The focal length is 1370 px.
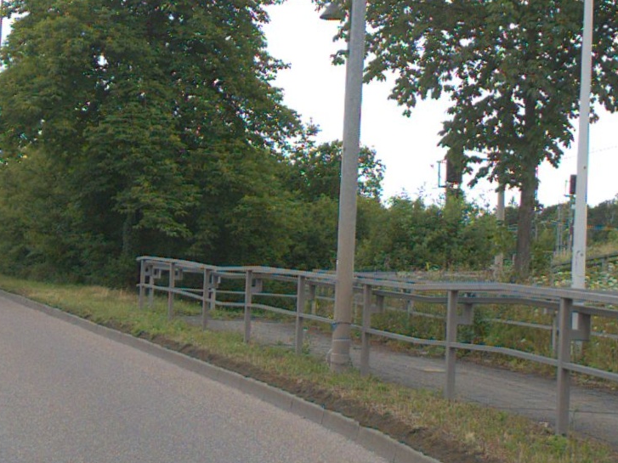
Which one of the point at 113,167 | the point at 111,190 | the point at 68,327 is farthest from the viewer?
the point at 111,190

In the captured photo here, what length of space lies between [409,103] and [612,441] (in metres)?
15.8

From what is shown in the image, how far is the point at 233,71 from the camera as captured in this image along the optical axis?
35.2m

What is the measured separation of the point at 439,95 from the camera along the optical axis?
919 inches

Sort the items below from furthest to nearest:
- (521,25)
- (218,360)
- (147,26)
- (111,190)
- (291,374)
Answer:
(111,190) → (147,26) → (521,25) → (218,360) → (291,374)

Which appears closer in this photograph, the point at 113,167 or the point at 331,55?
the point at 331,55

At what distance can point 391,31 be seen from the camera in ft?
79.6

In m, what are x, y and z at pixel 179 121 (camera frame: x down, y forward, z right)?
(-2.65, 34.46, -3.26)

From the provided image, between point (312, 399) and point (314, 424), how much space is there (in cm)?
65

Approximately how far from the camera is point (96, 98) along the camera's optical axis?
33921mm

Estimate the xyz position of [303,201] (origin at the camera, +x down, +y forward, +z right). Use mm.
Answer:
(-861, 42108, -196)

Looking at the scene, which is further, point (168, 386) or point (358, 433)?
point (168, 386)

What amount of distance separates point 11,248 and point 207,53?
37.9ft

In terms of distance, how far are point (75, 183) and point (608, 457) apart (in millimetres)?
27591

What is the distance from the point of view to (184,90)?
34641 millimetres

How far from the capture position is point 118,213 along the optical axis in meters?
40.8

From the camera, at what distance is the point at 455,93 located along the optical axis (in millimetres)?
25040

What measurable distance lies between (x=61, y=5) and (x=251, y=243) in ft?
29.1

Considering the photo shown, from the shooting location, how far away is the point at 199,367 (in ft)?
56.1

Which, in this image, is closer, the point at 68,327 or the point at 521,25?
the point at 521,25

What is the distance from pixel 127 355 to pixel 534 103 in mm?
8071

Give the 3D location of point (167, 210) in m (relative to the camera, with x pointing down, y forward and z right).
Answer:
(-0.50, 32.92, -3.41)

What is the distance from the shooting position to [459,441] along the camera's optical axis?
9.60 meters
